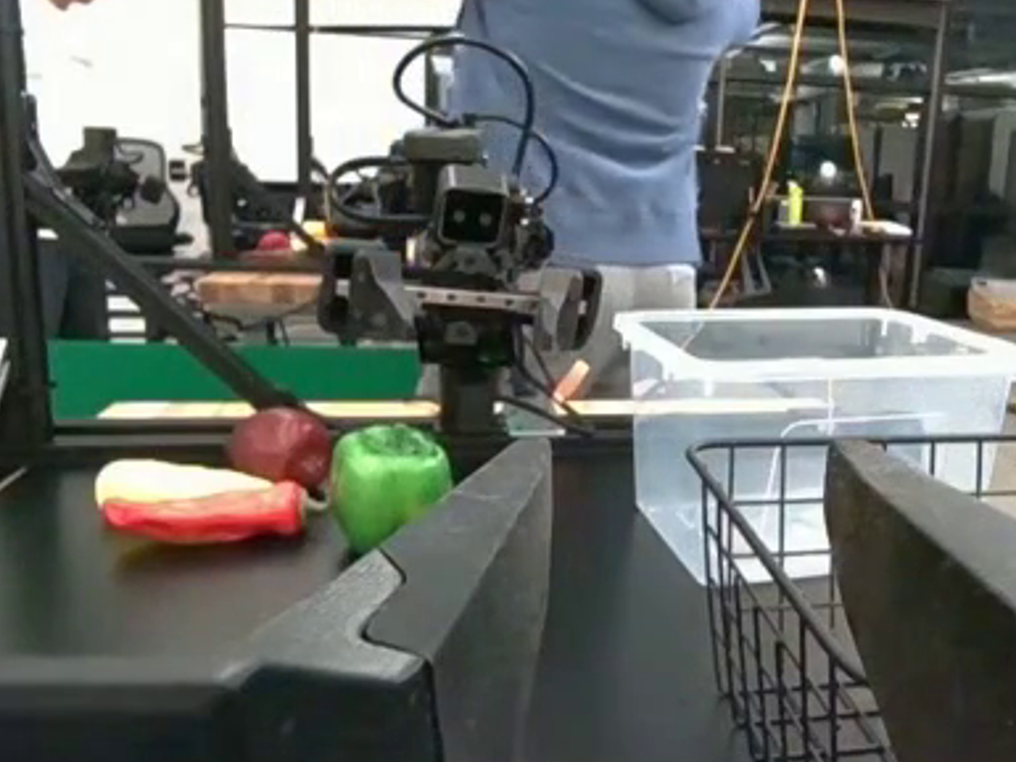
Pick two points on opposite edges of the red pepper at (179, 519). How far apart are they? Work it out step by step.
Physical size ≈ 11.8 cm
Endpoints: (110, 526), (302, 508)
Apparent size = √((302 − 110)² + (526 − 508)²) = 193 px
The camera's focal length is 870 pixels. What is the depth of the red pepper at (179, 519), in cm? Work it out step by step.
Depth = focal length × physical size ÷ apparent size = 870 × 11.8 ÷ 193 = 53.2 cm
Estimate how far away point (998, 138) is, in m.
4.88
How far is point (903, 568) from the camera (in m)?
0.09
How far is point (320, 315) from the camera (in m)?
0.57
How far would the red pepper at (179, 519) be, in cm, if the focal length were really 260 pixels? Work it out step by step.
Depth = focal length × physical size ÷ apparent size = 260 × 11.8 ÷ 193 = 15.9 cm
